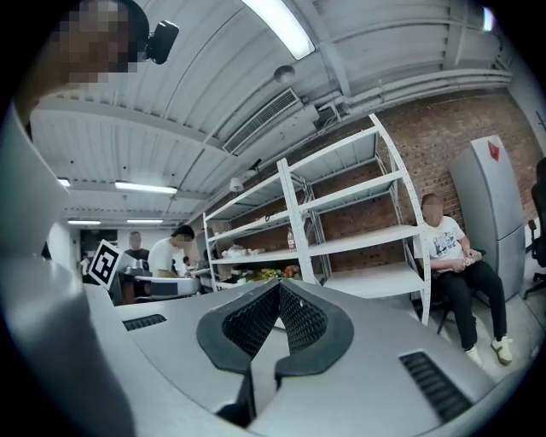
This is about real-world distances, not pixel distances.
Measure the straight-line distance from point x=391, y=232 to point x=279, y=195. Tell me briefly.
As the crow flies, point x=391, y=232 to point x=279, y=195 is 158 centimetres.
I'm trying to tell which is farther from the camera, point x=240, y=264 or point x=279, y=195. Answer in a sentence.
Measured from the camera, the farther of point x=240, y=264 and point x=279, y=195 is point x=240, y=264.
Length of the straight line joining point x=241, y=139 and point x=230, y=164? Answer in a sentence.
The segment joining point x=241, y=139 and point x=230, y=164 has a length of 105 centimetres.
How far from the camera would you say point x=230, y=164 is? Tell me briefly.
Measured from the camera, point x=230, y=164 is 256 centimetres away.
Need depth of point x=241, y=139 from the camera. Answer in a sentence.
From where the picture was taken, point x=241, y=139 is about 163 centimetres away.
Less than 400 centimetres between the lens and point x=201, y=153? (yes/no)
Yes
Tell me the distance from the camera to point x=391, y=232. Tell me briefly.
Point x=391, y=232 has a depth from the camera of 81 centimetres.
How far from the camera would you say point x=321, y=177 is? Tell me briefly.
The picture puts point x=321, y=177 at a depth of 165 centimetres.
